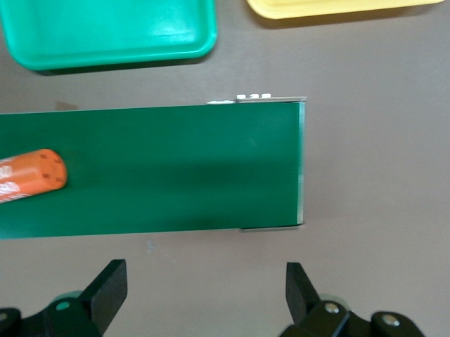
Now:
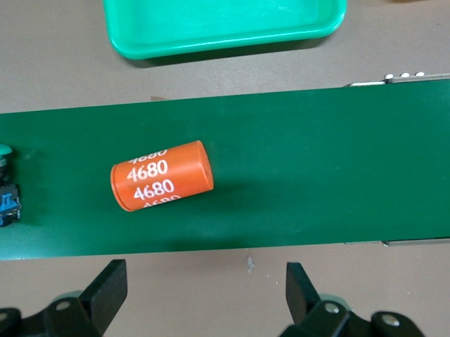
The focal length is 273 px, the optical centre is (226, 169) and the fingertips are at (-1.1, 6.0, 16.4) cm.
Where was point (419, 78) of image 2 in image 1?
[262, 100]
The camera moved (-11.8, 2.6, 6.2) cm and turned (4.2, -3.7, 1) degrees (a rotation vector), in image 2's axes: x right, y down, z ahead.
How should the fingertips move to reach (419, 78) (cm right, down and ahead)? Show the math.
Match in image 1: (262, 100)
Lens distortion: small
Without the rotation = (262, 100) rotated by (-4.2, 3.7, -1) degrees = (278, 120)
Shift in x = 278 - 419 = -141 px
Pixels from centre = 278 - 226 = 52 px
Depth = (focal length × move right - pixels from centre × move ahead) / shift = (273 × (-11.8) - 52 × 6.2) / (-141) = (-3221.4 - 322.4) / (-141) = -3543.8 / (-141) = 25.1 cm
Right of the camera ≈ 17.9 cm
Down from the camera ≈ -8.5 cm
Offset = (right, down, depth) - fingertips = (17.9, -8.5, 25.1) - (-1.1, 6.0, 16.4) = (19.0, -14.5, 8.7) cm
Between the fingers? no
